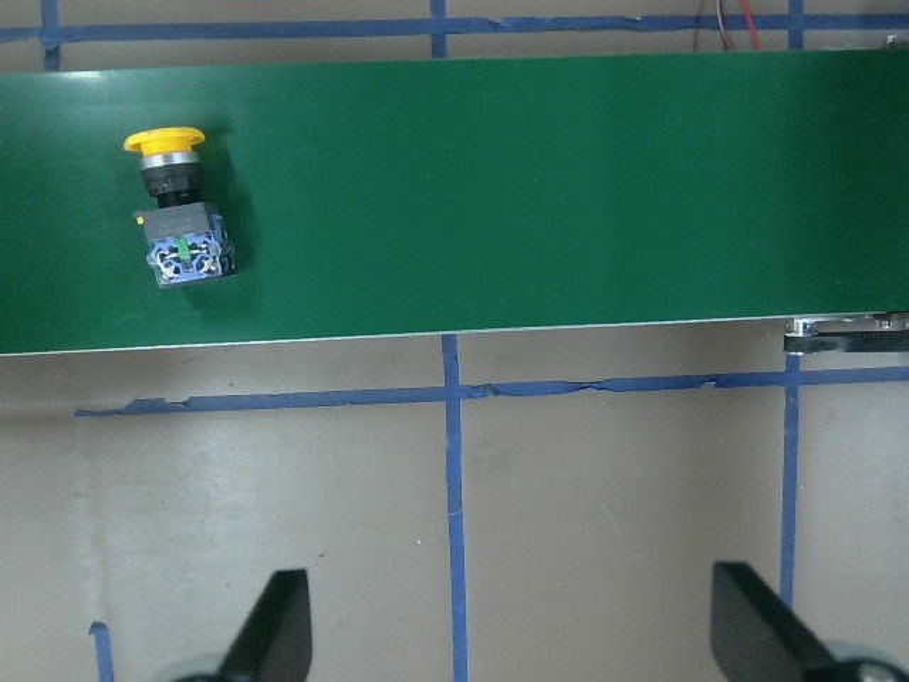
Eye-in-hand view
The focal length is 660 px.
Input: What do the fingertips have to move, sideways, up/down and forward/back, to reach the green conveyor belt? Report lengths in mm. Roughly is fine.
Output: 43 millimeters to the left / 113 millimeters up / 220 millimeters forward
